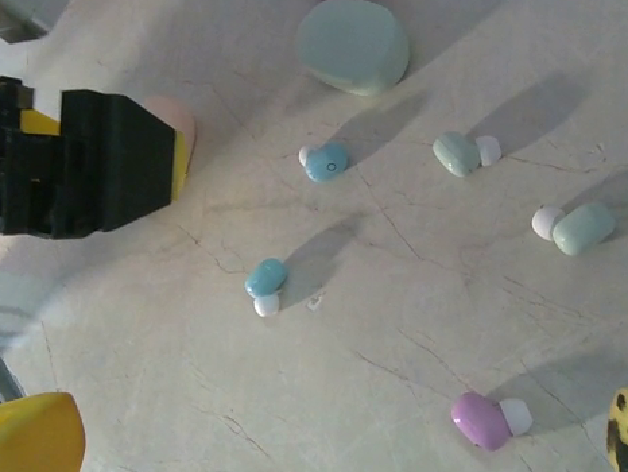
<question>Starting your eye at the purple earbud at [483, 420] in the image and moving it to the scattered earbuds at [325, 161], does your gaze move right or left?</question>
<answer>Left.</answer>
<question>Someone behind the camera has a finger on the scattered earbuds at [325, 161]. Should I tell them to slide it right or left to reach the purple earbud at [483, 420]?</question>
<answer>Right.</answer>
